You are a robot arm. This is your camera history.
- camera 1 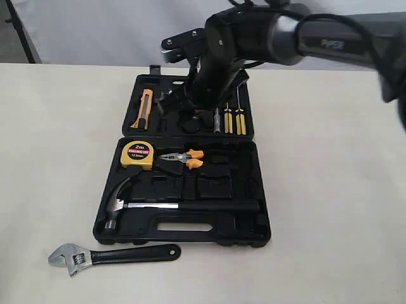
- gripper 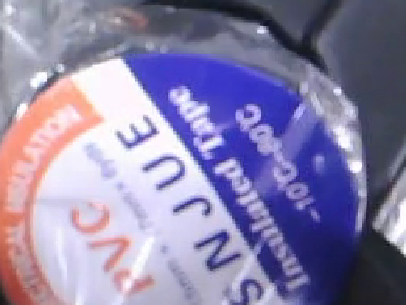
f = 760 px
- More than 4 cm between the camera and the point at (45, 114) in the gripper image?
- yes
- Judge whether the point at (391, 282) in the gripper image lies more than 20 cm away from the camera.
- no
